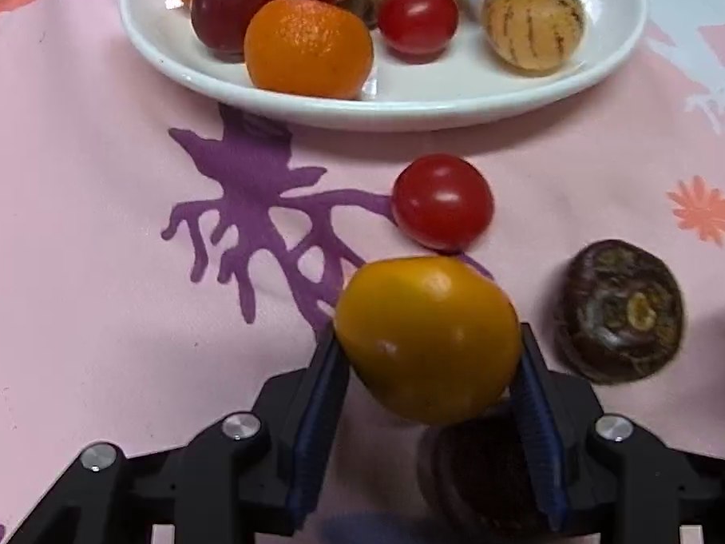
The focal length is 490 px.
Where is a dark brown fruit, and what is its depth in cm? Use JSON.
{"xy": [620, 311], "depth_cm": 12.8}
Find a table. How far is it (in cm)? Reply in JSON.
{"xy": [27, 262], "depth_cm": 13.3}
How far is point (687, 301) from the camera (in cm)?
15.2
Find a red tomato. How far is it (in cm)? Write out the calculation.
Position in the image: (442, 202)
Opposite edges: (400, 174), (485, 232)
Apparent size = √((485 − 400)² + (232 − 174)²) = 103 px
Actual size ≈ 3.0 cm
Depth = focal length × actual size / apparent size = 490 × 3.0 / 103 = 14.3 cm
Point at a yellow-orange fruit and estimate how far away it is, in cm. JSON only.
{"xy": [428, 338], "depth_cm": 9.4}
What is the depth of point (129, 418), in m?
0.11
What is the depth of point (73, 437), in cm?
10.7
